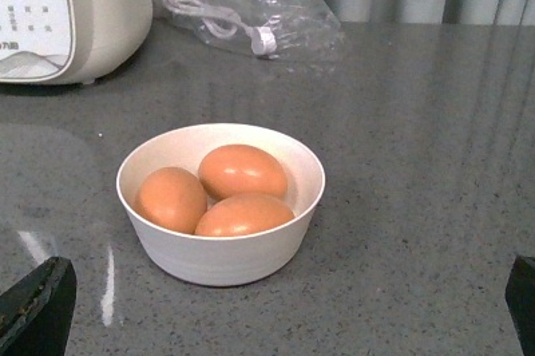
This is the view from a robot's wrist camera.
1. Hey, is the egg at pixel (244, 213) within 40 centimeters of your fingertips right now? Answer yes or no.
Yes.
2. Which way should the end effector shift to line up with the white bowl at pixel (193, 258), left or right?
Left.
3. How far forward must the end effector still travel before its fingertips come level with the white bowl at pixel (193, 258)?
13.0 centimeters.
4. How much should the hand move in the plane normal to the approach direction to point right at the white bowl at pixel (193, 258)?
Left 3.1 centimeters, down 11.1 centimeters.
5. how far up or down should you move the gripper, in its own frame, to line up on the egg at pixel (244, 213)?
Down 9.6 centimeters.
